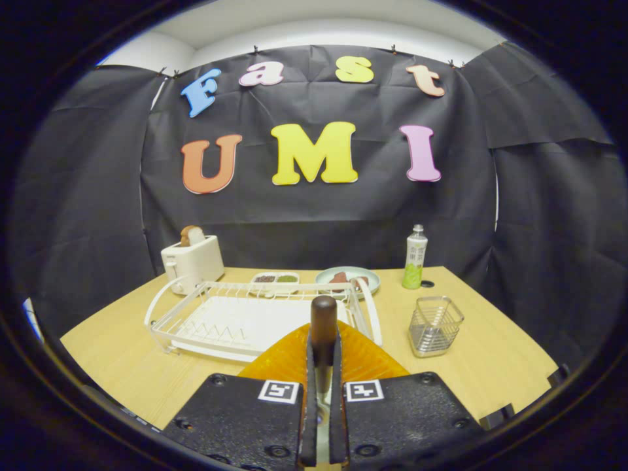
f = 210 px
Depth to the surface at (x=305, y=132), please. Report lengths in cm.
77 cm

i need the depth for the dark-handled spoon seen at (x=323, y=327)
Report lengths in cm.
10 cm

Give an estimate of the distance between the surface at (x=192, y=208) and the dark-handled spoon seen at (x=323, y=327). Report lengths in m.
0.95 m

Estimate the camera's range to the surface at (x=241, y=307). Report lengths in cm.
47 cm

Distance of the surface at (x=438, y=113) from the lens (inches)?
26 in

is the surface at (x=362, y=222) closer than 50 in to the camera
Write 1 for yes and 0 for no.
1

